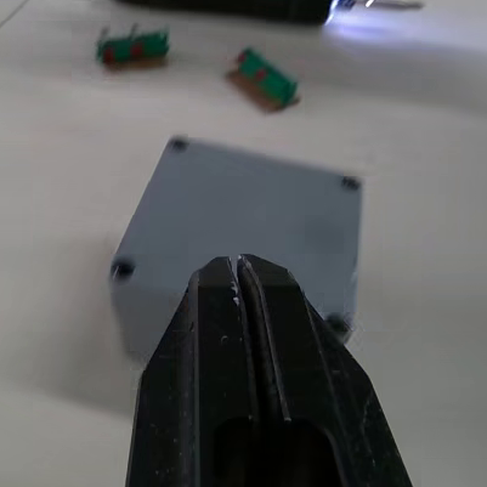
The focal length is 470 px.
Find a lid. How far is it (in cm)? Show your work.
Pixel: (255, 207)
Edge pixels: (118, 248), (356, 265)
Span in the image = sqrt((356 - 118)**2 + (265 - 248)**2) = 239 px
Actual span ~ 8.0 cm
Depth = focal length * actual span / span in the image = 470 * 8.0 / 239 = 15.7 cm
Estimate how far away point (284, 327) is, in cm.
6.8
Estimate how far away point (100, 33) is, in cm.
33.1
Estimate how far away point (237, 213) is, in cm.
16.8
